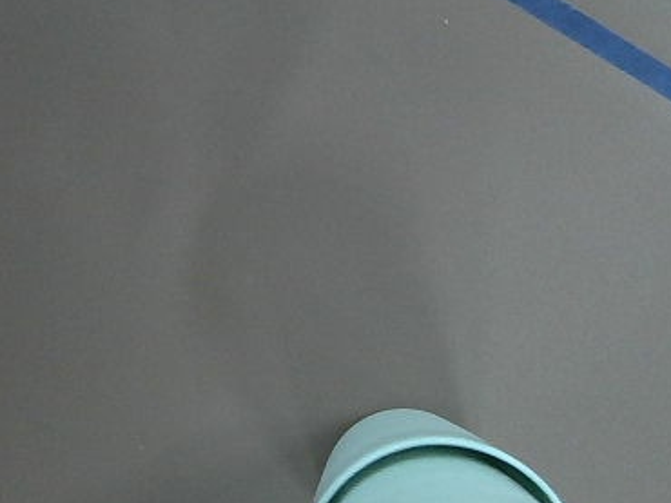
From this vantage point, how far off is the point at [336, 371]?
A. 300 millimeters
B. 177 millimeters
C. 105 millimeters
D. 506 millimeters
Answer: A
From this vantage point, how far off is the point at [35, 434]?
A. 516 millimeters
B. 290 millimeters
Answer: B
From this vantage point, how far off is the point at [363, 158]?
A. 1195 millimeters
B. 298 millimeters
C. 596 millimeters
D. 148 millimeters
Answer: B
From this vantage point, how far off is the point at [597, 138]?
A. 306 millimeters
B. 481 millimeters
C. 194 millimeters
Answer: A
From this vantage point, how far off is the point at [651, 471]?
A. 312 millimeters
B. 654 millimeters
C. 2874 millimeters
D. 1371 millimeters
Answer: A
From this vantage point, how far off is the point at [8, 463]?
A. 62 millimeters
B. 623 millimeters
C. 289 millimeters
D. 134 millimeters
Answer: C
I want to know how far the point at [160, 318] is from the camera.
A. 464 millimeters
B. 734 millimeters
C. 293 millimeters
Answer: C
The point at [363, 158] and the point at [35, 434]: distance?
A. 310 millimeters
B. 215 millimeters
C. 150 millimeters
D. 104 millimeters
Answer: C
